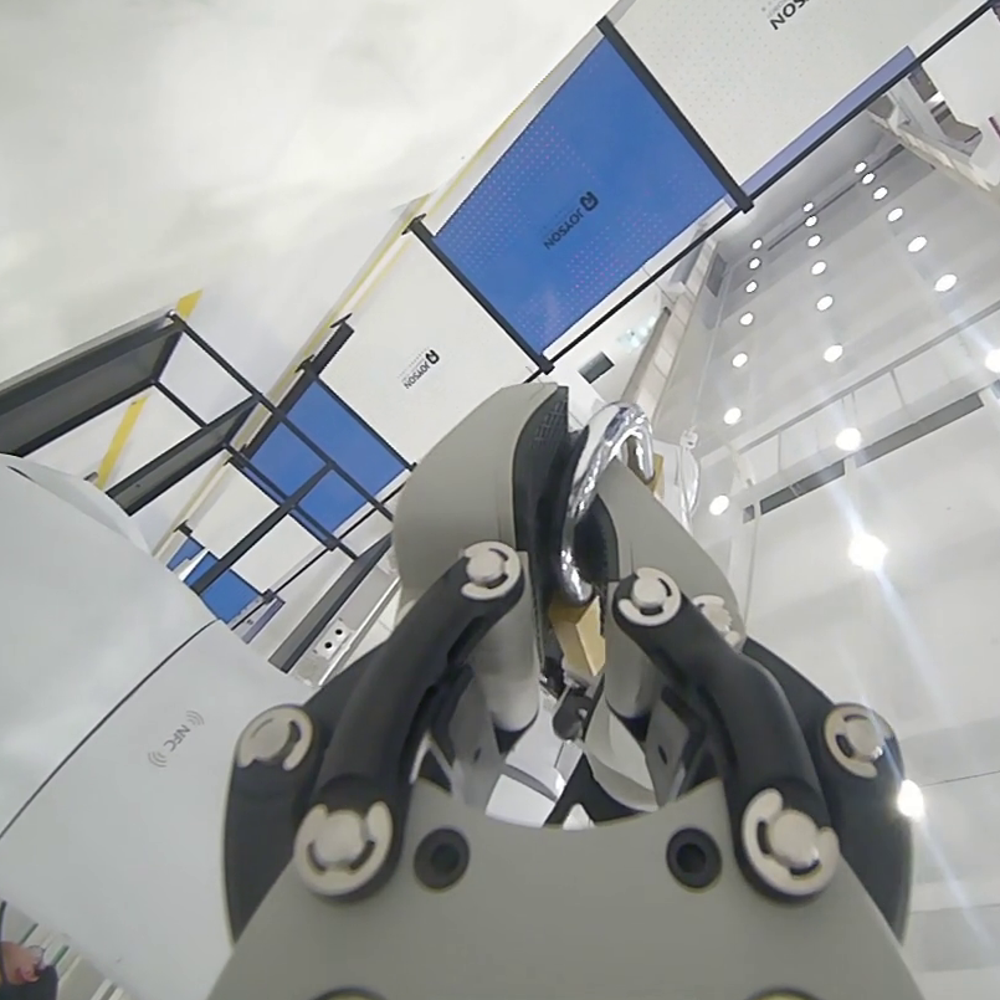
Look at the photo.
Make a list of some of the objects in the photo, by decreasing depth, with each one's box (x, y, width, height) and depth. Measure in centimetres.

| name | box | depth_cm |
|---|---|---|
| white partition panel | [190, 470, 87, 85] | 444.7 |
| white partition panel | [322, 239, 212, 223] | 430.8 |
| blue partition panel | [250, 381, 155, 152] | 422.6 |
| blue partition panel | [436, 42, 287, 310] | 323.6 |

